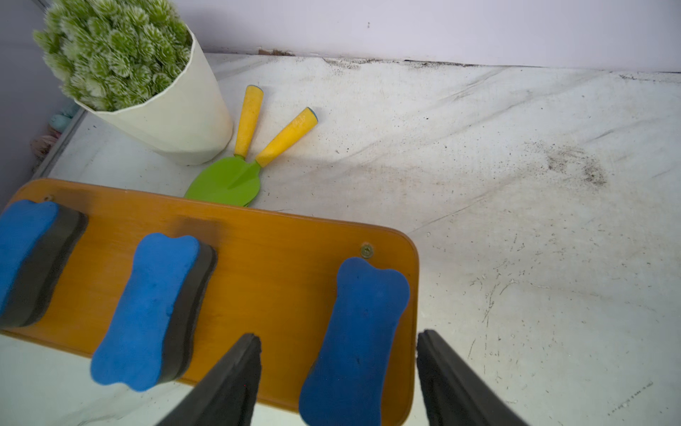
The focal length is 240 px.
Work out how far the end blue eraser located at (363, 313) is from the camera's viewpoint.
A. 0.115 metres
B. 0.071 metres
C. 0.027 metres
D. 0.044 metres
A
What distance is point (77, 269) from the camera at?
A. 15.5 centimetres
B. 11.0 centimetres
A
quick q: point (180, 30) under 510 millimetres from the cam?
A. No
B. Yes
B
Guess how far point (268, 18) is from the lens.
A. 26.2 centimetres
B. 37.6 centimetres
B
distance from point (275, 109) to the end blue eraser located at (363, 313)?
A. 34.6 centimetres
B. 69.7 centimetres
A
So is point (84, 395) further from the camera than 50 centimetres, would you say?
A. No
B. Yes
A
